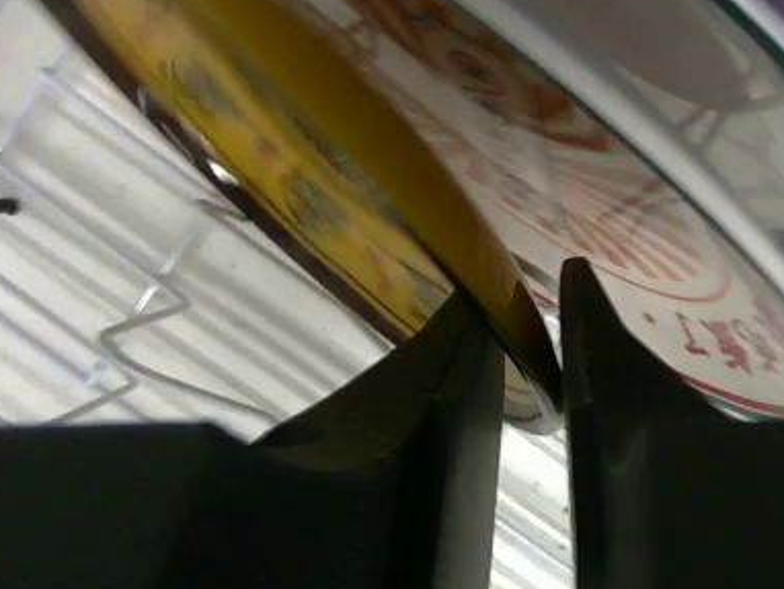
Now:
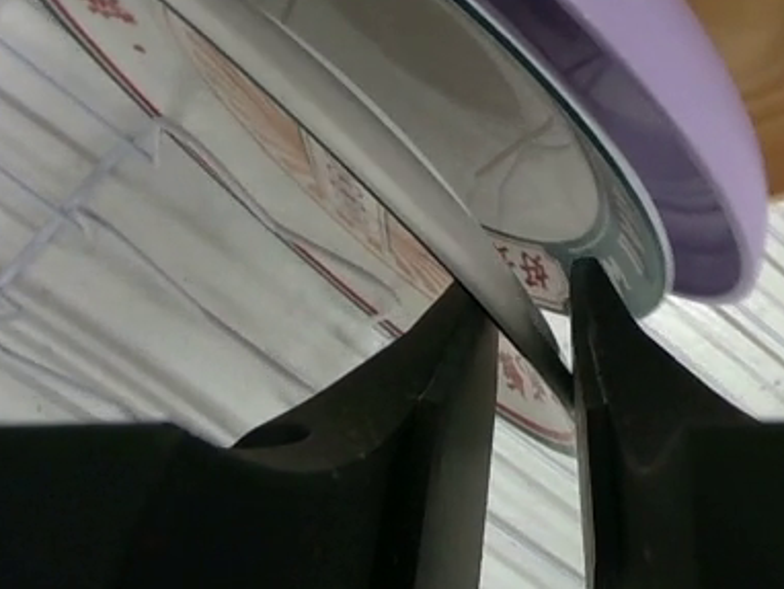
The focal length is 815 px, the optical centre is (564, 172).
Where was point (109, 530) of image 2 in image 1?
on the gripper
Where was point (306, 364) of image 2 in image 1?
hidden
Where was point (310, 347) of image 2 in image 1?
hidden
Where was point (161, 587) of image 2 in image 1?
on the gripper
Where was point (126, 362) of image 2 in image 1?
[296, 338]
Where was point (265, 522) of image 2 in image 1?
on the gripper
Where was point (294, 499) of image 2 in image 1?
on the gripper
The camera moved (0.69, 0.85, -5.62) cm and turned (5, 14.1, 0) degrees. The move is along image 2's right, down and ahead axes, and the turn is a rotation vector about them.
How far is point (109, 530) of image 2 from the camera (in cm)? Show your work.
Match in image 1: it moves with the camera, so can't triangulate
Depth: about 3.1 cm
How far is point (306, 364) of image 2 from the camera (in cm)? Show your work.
Match in image 1: hidden, so can't triangulate
Depth: about 29.9 cm
